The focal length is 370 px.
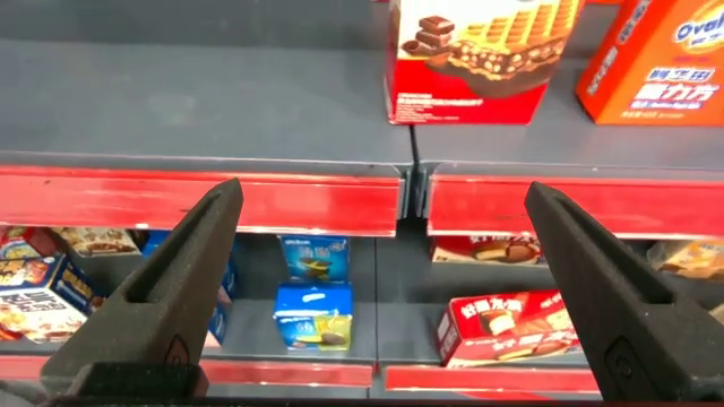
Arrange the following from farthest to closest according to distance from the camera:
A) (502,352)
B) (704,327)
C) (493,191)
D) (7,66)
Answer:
(502,352)
(7,66)
(493,191)
(704,327)

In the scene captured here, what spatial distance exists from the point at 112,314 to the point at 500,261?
674mm

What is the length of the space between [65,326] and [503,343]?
0.639 m

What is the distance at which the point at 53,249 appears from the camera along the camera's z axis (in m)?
0.619

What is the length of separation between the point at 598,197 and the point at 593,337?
180mm

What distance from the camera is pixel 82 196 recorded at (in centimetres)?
23.8

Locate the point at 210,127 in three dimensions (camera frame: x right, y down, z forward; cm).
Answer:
(-10.5, -5.3, 25.8)

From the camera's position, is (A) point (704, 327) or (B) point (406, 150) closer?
(A) point (704, 327)

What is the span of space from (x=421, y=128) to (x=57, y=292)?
52.8cm

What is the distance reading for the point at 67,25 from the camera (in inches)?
13.19

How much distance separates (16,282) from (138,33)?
38.2cm

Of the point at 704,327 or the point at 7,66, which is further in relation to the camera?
the point at 7,66

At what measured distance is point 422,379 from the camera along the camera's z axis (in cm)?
56.7

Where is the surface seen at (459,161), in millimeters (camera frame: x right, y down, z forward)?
(64, -27, 236)

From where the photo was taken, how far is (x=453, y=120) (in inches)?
10.09

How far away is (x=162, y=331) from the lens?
6.9cm

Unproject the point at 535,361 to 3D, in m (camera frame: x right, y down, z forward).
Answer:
(0.268, 0.243, 0.553)

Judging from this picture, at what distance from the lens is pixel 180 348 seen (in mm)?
77

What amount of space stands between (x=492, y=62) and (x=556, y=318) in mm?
405

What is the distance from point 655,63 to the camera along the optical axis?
8.86 inches

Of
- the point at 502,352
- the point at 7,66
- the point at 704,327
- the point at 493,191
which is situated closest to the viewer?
the point at 704,327

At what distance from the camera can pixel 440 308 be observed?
619 millimetres

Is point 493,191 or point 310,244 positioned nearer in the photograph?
point 493,191
